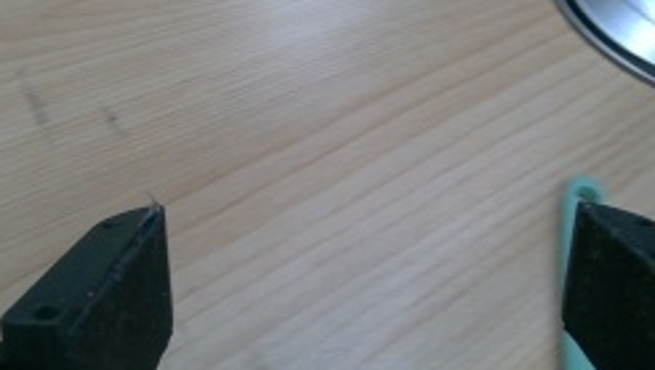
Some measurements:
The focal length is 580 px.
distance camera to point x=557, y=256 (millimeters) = 183
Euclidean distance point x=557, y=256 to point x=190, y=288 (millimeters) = 113
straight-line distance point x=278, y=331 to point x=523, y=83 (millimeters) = 139
